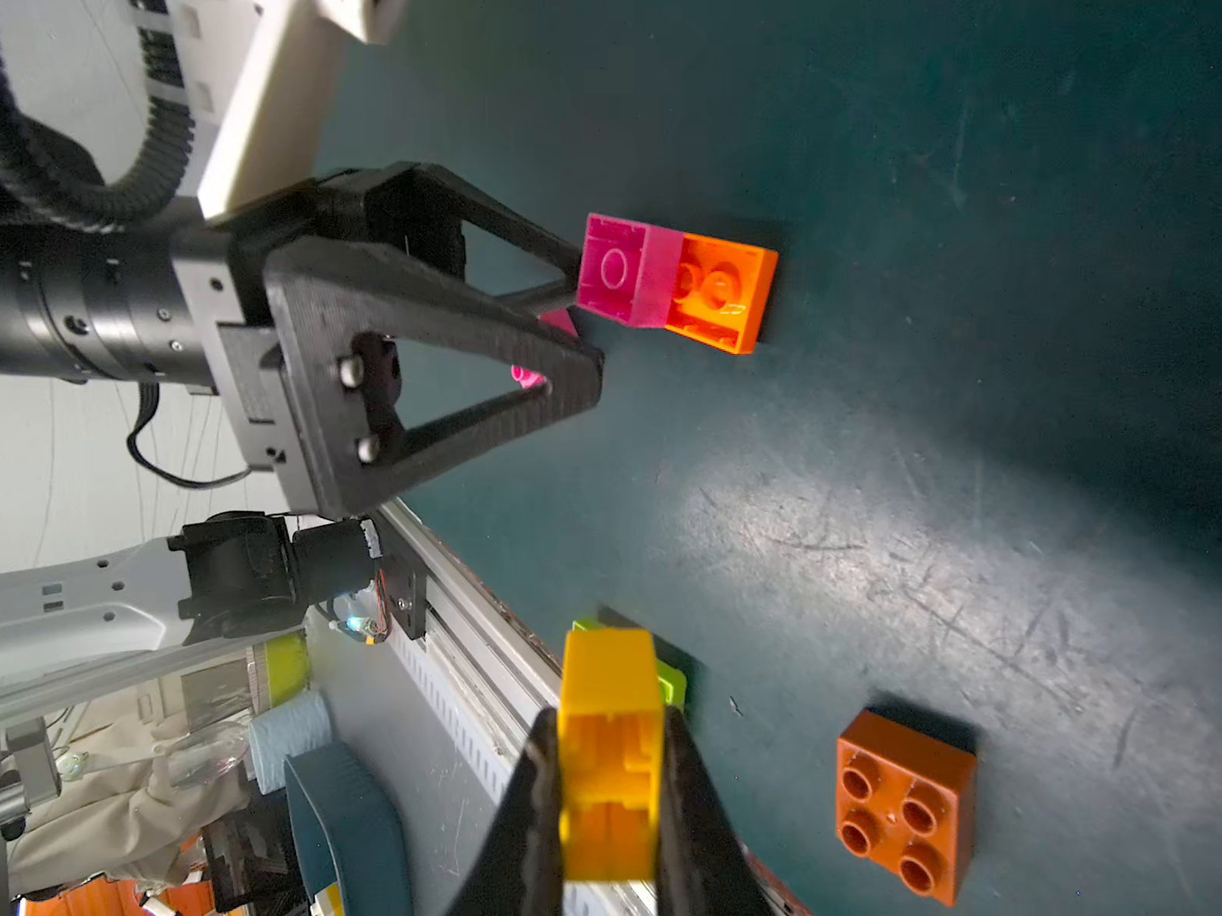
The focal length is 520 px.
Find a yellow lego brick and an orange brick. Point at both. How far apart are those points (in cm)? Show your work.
Yellow lego brick: pixel (612, 713), depth ≈ 7.5 cm
Orange brick: pixel (903, 779), depth ≈ 14.6 cm
Offset in the image plane ≈ 9.8 cm
Depth offset = 14.6 − 7.5 = 7.1 cm
Distance = √(offset in the image plane² + depth offset²) = √(9.8² + 7.1²) = 12.1 cm
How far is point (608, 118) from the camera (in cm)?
22.5
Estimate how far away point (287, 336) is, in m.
0.128
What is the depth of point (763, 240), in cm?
17.8
